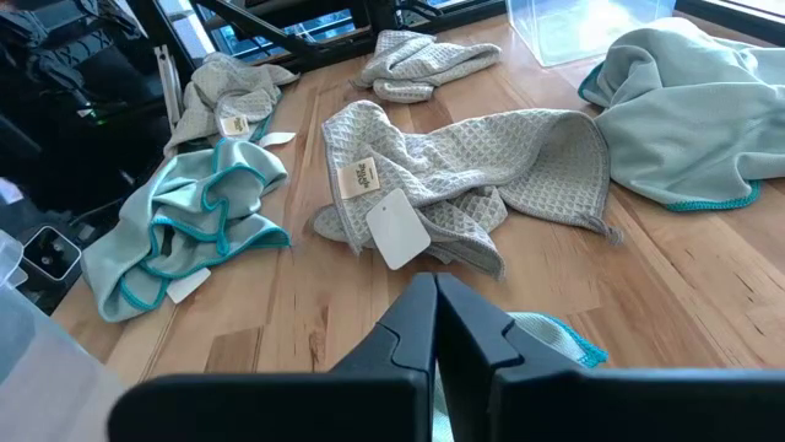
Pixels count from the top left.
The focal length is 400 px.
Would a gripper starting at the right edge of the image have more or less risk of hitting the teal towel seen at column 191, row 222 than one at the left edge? less
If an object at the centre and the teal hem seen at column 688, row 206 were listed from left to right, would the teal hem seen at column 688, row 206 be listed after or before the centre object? after
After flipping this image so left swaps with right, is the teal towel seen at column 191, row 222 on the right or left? right
